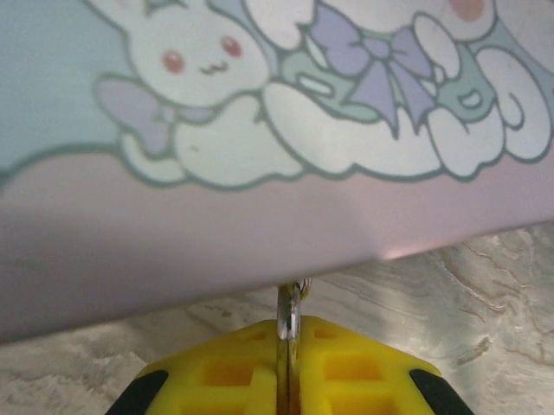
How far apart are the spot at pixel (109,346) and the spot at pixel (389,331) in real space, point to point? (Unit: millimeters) 97 mm
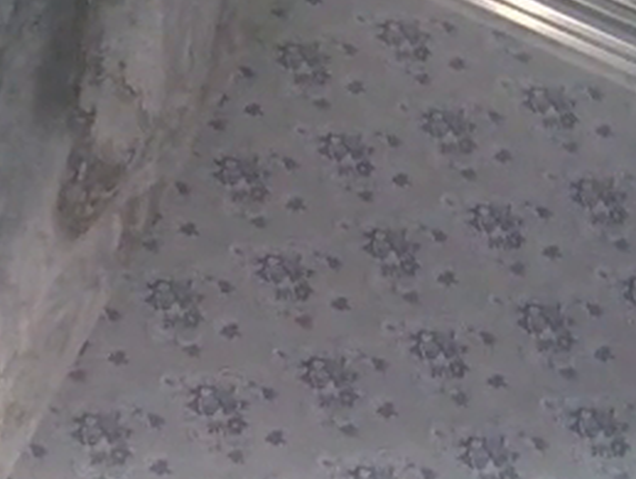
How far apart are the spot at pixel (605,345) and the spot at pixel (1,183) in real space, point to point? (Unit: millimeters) 559 mm
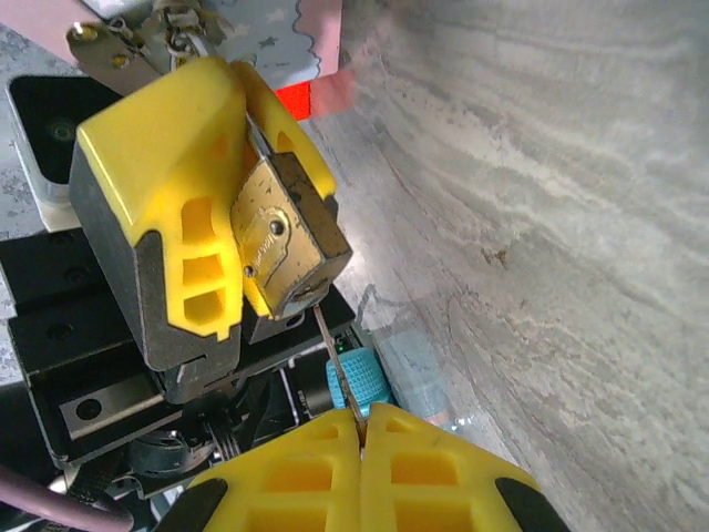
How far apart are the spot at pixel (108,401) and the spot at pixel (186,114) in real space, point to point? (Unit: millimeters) 85 mm
